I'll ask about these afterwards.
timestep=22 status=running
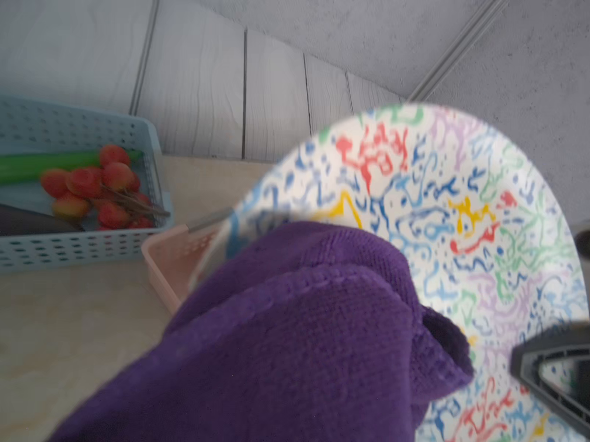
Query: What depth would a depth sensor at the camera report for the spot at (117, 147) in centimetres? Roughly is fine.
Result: 39 cm
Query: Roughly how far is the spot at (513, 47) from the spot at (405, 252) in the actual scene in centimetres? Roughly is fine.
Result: 71 cm
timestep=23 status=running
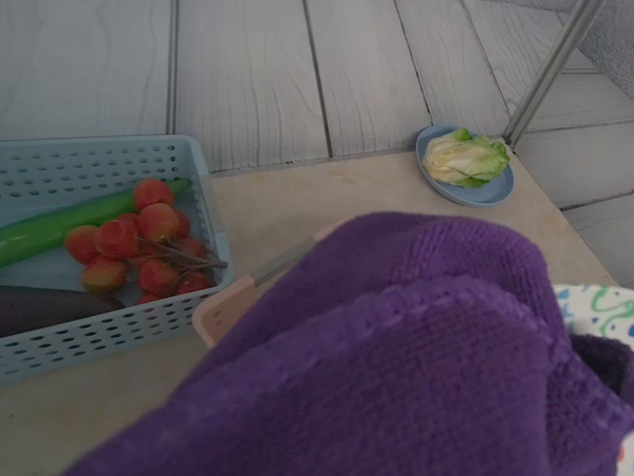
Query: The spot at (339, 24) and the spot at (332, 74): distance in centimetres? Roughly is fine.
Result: 6 cm
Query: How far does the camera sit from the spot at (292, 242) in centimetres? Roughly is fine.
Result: 53 cm
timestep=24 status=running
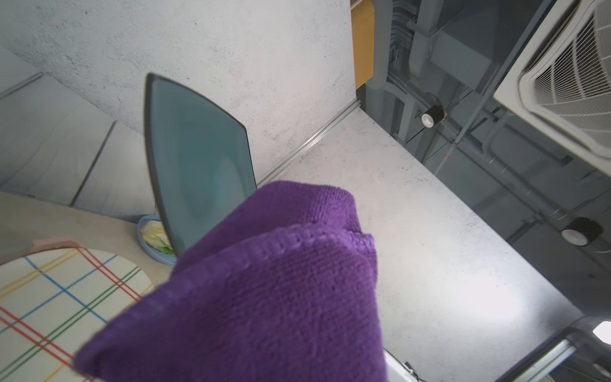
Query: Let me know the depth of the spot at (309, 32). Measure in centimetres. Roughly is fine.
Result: 63 cm
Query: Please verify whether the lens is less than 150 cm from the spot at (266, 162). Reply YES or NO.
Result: YES
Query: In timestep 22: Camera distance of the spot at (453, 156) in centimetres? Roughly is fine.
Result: 12 cm
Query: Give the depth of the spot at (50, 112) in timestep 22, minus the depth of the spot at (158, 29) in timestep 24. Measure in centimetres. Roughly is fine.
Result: -10 cm
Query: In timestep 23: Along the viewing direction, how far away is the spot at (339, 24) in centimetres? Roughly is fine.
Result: 55 cm
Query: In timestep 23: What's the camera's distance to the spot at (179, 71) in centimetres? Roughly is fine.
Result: 51 cm
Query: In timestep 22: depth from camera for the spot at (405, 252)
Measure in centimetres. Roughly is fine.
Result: 12 cm
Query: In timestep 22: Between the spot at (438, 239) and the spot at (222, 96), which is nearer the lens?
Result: the spot at (438, 239)
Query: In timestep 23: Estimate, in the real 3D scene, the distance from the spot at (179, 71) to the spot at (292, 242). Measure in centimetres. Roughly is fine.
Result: 23 cm
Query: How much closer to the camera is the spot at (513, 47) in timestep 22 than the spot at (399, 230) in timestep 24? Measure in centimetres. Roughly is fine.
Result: 25 cm
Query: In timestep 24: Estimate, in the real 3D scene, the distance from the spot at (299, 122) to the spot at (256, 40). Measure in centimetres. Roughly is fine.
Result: 32 cm
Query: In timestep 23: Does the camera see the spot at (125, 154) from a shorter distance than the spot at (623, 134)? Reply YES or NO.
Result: YES
